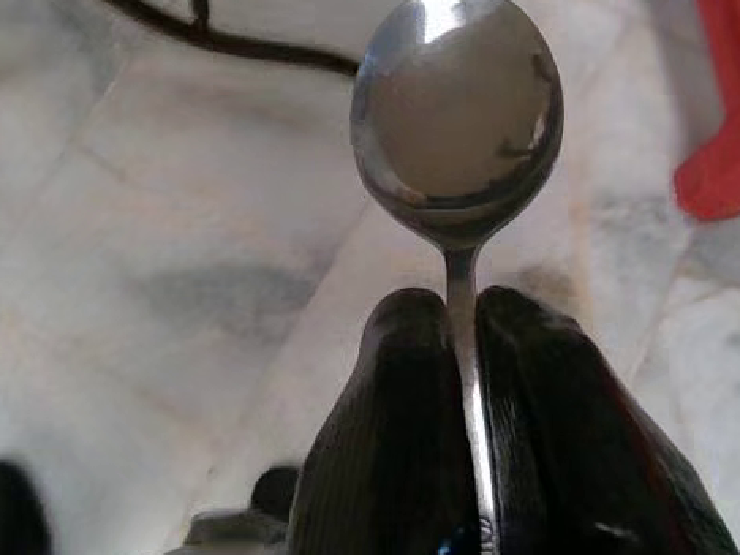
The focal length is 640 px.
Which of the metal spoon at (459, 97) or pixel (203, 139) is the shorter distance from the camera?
metal spoon at (459, 97)
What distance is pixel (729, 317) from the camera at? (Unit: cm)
68
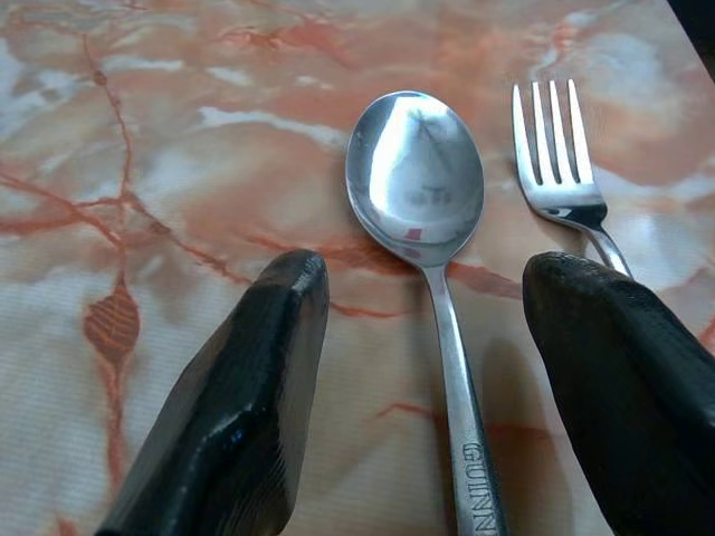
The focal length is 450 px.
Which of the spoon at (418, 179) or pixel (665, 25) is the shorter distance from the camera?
spoon at (418, 179)
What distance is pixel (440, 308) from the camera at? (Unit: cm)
11
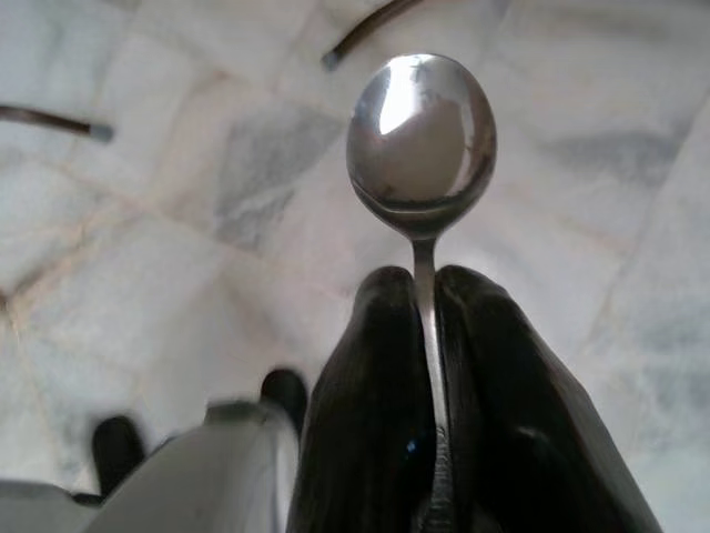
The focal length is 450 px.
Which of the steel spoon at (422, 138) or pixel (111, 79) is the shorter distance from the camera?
steel spoon at (422, 138)
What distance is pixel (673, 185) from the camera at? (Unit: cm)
67
